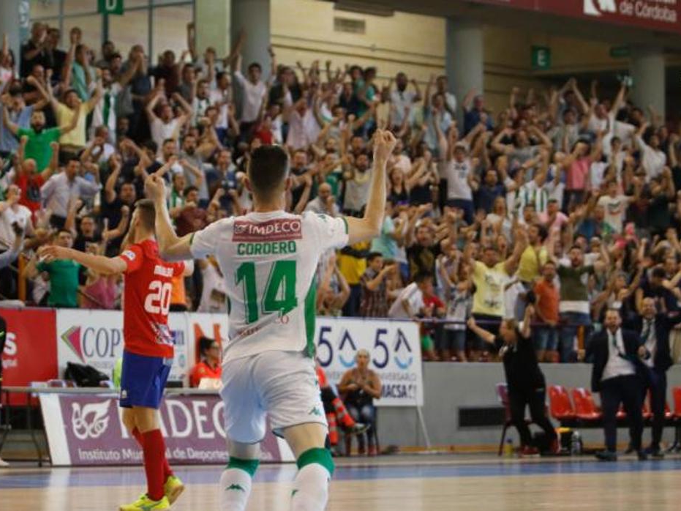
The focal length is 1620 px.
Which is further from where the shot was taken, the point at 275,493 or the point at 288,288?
the point at 275,493

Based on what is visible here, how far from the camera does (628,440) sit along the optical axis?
3104 cm

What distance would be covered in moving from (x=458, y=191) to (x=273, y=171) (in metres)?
22.5

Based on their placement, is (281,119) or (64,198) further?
(281,119)

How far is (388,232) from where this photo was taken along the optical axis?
89.4 ft

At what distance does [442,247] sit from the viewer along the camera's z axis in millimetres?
27887

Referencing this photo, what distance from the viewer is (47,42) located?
88.7 feet

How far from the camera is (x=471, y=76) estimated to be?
3650 cm

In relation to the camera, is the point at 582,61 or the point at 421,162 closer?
the point at 421,162

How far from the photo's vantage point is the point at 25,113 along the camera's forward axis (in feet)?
82.9

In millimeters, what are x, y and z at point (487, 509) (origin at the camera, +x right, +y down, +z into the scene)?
(1163, 2011, 12889)

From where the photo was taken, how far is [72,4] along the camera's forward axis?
40.3 meters

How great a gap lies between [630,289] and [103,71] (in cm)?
1033

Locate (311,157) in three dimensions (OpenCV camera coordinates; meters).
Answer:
(-0.51, -1.76, 29.11)

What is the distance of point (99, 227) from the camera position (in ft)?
80.0

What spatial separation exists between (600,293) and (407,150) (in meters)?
4.70

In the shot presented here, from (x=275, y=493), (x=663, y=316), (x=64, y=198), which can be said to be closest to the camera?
(x=275, y=493)

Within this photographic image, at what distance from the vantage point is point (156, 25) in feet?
132

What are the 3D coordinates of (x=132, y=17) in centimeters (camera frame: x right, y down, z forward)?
(-519, -595, 4047)

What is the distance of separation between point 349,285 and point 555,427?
543 cm

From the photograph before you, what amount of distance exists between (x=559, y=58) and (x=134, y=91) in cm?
2482

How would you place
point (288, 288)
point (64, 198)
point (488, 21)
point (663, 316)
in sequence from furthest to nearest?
point (488, 21)
point (663, 316)
point (64, 198)
point (288, 288)

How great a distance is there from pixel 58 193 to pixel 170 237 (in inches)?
606
